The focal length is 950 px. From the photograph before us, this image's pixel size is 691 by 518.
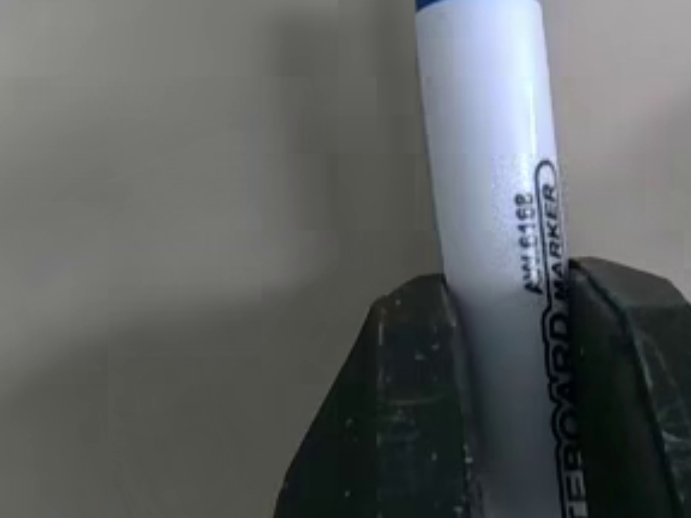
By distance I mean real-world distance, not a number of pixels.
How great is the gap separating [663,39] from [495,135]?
0.032 m

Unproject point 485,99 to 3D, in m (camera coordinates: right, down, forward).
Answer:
(0.014, -0.016, 0.096)

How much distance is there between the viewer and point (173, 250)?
4.39 inches

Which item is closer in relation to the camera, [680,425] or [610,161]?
[680,425]

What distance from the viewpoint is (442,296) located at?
9.2cm

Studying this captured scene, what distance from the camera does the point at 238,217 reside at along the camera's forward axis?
0.368 ft

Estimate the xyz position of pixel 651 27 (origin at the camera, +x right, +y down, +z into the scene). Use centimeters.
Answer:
(3.8, -2.9, 11.2)

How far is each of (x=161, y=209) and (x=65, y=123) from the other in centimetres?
1.6

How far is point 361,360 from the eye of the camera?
82 mm

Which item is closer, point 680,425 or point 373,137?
point 680,425

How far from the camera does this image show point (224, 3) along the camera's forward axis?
11.4 centimetres

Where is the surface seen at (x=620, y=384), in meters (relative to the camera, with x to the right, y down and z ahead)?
(0.022, 0.010, 0.076)

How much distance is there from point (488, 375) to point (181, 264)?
0.127 feet

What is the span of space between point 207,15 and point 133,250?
30 millimetres

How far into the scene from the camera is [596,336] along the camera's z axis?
0.086m

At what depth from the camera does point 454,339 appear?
84 mm

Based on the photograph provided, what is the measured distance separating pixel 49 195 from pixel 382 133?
40 millimetres

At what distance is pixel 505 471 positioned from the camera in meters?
0.095

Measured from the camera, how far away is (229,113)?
113mm

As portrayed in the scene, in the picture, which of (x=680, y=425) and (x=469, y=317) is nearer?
(x=680, y=425)
